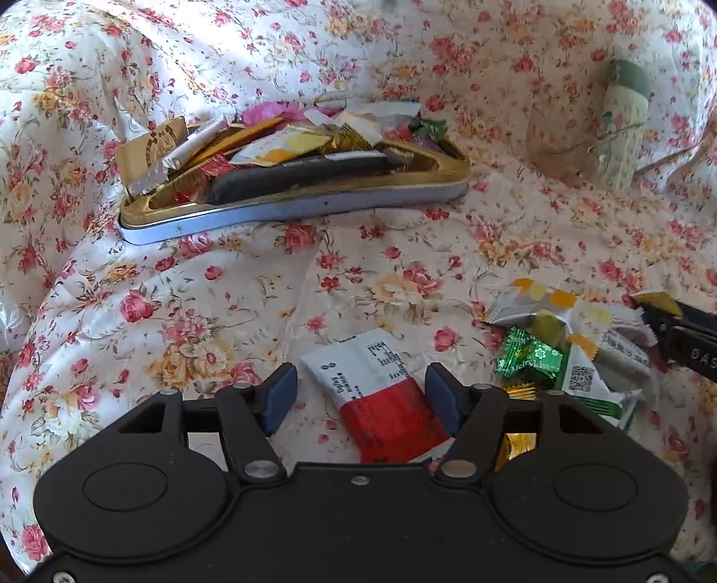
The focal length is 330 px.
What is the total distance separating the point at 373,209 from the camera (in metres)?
0.249

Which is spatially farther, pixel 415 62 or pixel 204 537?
pixel 415 62

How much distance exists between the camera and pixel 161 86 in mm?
300

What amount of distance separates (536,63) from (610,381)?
15.13 inches

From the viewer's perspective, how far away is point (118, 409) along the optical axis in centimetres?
14.0

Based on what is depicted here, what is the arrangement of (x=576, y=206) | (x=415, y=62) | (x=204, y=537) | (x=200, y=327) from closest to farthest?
1. (x=204, y=537)
2. (x=200, y=327)
3. (x=576, y=206)
4. (x=415, y=62)

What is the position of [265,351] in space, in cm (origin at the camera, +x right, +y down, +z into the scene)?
(-5.3, 3.2, 17.5)

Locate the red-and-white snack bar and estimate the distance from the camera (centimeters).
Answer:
[381, 403], 15.0 centimeters

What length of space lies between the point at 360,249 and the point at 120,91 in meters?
0.327

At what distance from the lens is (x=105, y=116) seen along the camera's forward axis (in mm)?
236

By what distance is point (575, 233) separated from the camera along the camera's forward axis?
260 mm

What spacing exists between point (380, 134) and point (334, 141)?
39mm

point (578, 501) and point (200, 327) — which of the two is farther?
point (200, 327)

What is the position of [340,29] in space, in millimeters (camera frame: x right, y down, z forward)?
(-25, -297, 292)

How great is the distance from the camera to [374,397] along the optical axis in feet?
0.498

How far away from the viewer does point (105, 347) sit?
163 millimetres

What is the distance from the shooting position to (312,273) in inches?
8.45

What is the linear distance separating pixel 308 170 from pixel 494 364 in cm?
16.3
